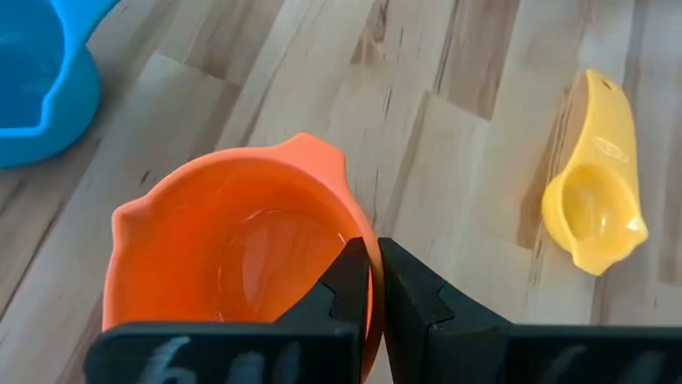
* **the point at (175, 185) depth:** 4.0 inches.
* **lens-to-point at (26, 143) distance:** 4.5 inches.
* **closer: the point at (552, 195) or the point at (433, 362):** The point at (433, 362).
* **the point at (403, 137) z distance from camera:** 7.4 inches.
* **depth at the point at (360, 24):** 7.6 inches.
* **distance camera to the point at (448, 92):** 7.9 inches.
